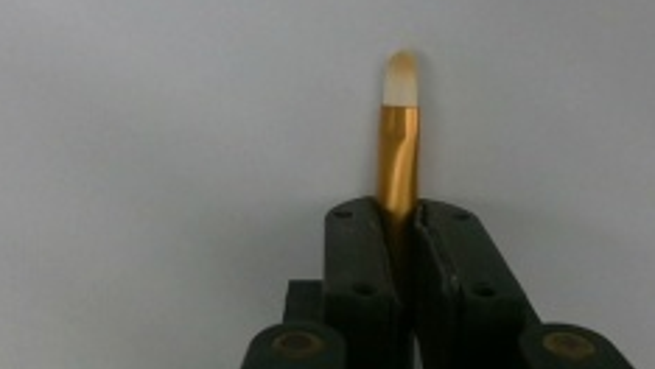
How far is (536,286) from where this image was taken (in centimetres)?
10.7

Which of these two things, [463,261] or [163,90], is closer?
[463,261]

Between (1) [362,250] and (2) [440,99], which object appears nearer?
(1) [362,250]

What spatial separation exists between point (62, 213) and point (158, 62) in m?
0.03

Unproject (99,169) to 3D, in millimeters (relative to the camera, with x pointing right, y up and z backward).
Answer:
(-39, 3, -106)

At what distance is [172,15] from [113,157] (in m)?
0.03

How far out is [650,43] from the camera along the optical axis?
0.328 feet

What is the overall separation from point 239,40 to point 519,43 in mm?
46

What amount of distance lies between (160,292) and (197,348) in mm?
12

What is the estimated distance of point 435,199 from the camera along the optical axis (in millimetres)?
99

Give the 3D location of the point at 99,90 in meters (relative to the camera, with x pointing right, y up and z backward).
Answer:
(-0.038, 0.016, -0.104)

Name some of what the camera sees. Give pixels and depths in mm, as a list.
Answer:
- paintbrush (396, 149): 103 mm

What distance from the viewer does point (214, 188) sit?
4.19 inches

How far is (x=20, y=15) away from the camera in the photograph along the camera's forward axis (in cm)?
10.2

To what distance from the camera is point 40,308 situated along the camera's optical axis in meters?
0.11

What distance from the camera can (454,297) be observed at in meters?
0.07

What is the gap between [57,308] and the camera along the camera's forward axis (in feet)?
0.36
